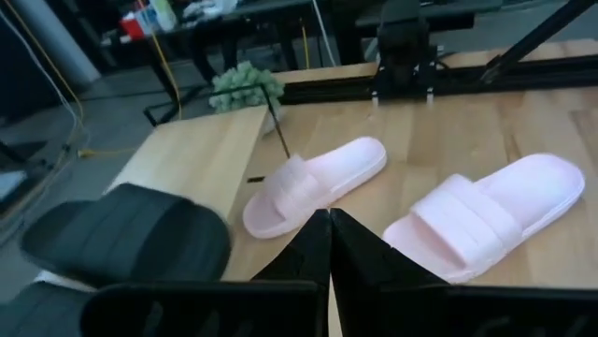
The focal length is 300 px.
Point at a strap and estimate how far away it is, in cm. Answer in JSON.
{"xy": [295, 190], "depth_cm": 43.3}
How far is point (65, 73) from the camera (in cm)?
432.9
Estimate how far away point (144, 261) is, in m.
0.22
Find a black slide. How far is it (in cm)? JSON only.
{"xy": [135, 237], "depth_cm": 22.6}
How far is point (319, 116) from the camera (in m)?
0.66
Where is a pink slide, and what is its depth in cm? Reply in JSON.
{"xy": [472, 220], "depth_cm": 32.2}
